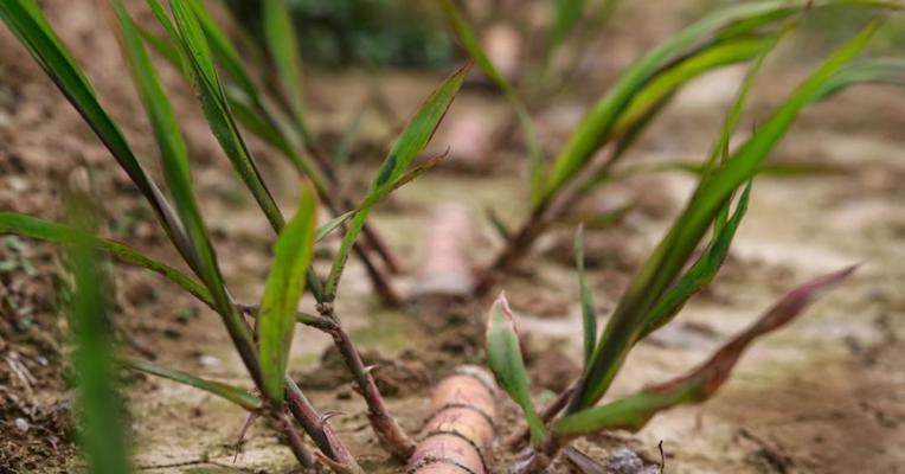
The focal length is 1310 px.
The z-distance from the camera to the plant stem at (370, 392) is 53.3 centimeters.
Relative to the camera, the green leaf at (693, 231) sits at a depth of 47.0 centimeters.
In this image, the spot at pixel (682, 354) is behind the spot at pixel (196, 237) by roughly 28.2 centimeters.
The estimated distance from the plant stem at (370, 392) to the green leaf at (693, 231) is 15.1 centimeters.
